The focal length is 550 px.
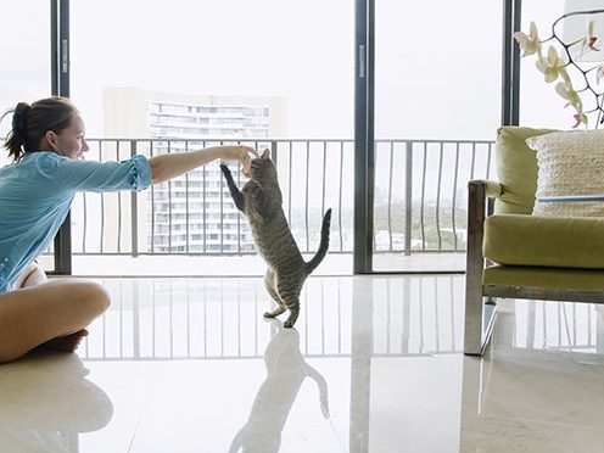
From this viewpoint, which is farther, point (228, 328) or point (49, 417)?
point (228, 328)

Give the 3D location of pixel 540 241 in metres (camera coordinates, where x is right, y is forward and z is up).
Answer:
(0.76, 1.82, -0.05)

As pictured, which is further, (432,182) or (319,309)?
(432,182)

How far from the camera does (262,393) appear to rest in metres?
1.45

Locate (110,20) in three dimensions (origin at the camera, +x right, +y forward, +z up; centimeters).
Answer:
(-154, 427, 166)

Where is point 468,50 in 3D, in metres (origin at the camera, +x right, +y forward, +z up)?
(1.14, 3.87, 1.21)

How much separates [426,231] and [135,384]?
3.09 m

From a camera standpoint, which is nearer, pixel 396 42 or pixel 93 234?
pixel 396 42

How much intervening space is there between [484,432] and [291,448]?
0.44m

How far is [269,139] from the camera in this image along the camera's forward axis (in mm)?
5079

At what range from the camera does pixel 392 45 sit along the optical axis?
3711 millimetres

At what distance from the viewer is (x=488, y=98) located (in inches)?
154

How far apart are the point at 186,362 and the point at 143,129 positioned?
3634 millimetres

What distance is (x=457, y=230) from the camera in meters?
4.14

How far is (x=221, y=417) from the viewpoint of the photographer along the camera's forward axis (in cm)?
128

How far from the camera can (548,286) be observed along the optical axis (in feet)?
6.04

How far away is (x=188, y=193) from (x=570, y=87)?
3361 millimetres

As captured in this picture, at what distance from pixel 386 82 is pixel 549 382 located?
2.52 m

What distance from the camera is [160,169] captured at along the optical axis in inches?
67.2

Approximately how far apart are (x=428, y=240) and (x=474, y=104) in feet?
3.43

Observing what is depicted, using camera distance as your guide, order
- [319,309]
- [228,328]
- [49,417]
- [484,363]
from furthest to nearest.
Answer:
[319,309] → [228,328] → [484,363] → [49,417]

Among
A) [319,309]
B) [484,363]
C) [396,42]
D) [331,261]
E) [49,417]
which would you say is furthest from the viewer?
[331,261]

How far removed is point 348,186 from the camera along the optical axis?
5258 millimetres
